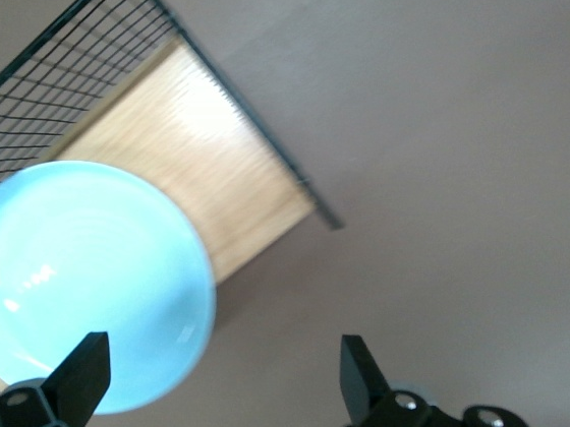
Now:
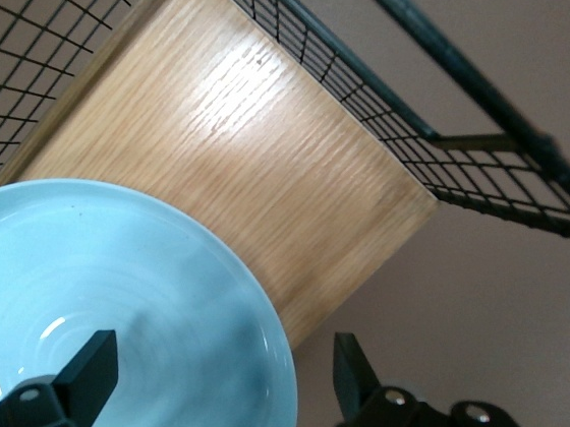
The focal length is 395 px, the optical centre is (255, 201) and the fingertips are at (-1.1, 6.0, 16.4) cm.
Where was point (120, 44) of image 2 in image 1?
[132, 83]
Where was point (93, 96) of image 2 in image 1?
[111, 112]
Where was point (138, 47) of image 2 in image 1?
[143, 87]
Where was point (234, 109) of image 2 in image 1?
[196, 132]
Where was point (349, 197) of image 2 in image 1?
[260, 195]
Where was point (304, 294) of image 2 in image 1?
[229, 250]
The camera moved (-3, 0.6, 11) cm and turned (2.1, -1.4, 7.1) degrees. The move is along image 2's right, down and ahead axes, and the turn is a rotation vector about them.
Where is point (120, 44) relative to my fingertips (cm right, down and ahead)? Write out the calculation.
In image 1: (132, 83)
Lens distortion: small
With the camera's turn undone = (132, 83) rotated by (-2.1, 1.4, -7.1) degrees = (131, 115)
Disparity in y = 115 - 44 = 71 px
Pixels from centre = 115 - 201 = -86 px
Depth = (focal length * move down - pixels from centre * move ahead) / disparity = (395 * 0.6 - (-86) * 11) / 71 = (237 - (-946)) / 71 = 1183 / 71 = 16.7 cm
Right of the camera = (x - centre x) * depth / focal length = (120 - 255) * 16.7 / 395 = -5.7 cm
Down from the camera = (y - centre y) * depth / focal length = (44 - 201) * 16.7 / 395 = -6.6 cm
Offset = (right, down, depth) - fingertips = (-5.7, -6.6, 16.7) - (-1.1, 6.0, 16.4) = (-4.6, -12.6, 0.3) cm
Between the fingers? no
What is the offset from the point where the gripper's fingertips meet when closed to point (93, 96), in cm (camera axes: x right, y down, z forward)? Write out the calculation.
In image 1: (111, 112)
Lens distortion: small
With the camera's turn undone = (111, 112) rotated by (-2.1, 1.4, -7.1) degrees = (114, 145)
Disparity in y = 145 - 96 = 49 px
Pixels from centre = 145 - 201 = -56 px
Depth = (focal length * move down - pixels from centre * move ahead) / disparity = (395 * 0.6 - (-56) * 11) / 49 = (237 - (-616)) / 49 = 853 / 49 = 17.4 cm
Right of the camera = (x - centre x) * depth / focal length = (93 - 255) * 17.4 / 395 = -7.1 cm
Down from the camera = (y - centre y) * depth / focal length = (96 - 201) * 17.4 / 395 = -4.6 cm
Offset = (right, down, depth) - fingertips = (-7.1, -4.6, 17.4) - (-1.1, 6.0, 16.4) = (-6.0, -10.6, 1.0) cm
Between the fingers? no
